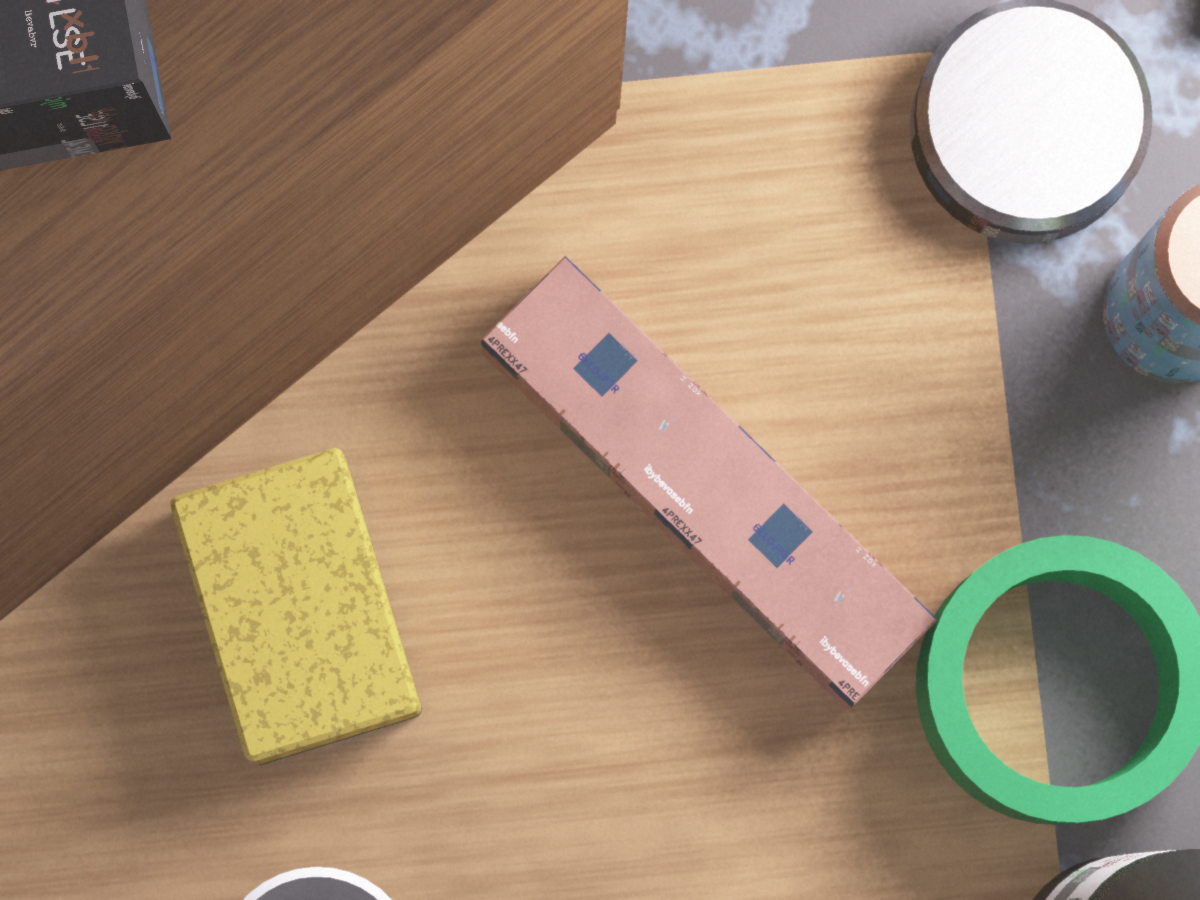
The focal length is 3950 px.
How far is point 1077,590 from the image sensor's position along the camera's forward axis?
4.697 feet

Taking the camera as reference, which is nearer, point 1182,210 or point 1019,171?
point 1182,210

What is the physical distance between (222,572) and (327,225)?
208mm

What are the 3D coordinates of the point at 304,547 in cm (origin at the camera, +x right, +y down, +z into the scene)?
(-10.4, 3.4, 139.1)

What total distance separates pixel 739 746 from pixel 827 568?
0.256ft

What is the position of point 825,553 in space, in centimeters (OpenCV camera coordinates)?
(7.9, 3.6, 139.3)

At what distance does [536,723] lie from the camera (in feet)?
4.670

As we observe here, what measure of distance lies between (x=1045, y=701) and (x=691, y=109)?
25.1cm

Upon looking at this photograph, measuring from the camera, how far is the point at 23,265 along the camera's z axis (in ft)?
3.619

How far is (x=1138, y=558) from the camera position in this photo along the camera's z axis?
1.384 m

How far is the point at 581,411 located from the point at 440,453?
65 millimetres

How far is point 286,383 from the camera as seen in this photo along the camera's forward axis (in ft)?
4.672

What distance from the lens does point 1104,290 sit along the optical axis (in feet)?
4.738

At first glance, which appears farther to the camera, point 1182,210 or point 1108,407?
point 1108,407

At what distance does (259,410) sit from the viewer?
1433mm

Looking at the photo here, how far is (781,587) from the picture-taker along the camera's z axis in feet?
4.565

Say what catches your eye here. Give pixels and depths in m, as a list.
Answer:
- can [1030,121]: 1.415 m
- sponge [295,606]: 1.388 m

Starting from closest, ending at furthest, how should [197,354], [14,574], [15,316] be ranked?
[15,316]
[197,354]
[14,574]
